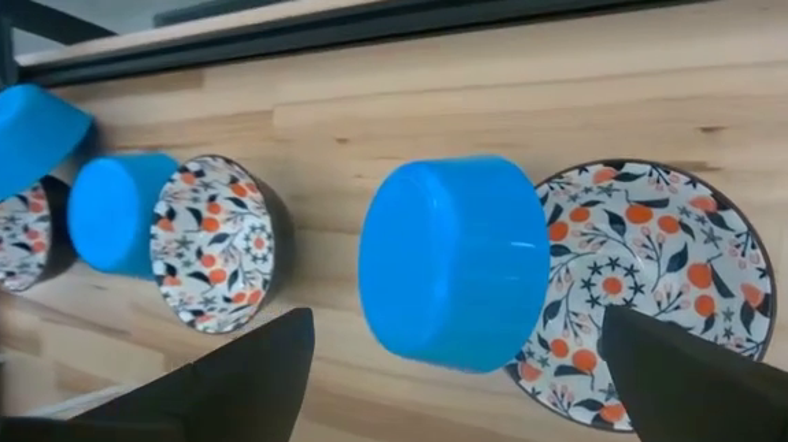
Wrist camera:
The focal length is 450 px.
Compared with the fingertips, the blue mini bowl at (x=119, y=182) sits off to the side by 25.3 centimetres to the left.
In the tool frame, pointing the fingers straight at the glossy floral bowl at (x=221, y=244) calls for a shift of 16.6 centimetres to the left and 6.3 centimetres down.
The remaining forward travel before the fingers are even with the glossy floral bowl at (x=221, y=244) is 23.0 centimetres.
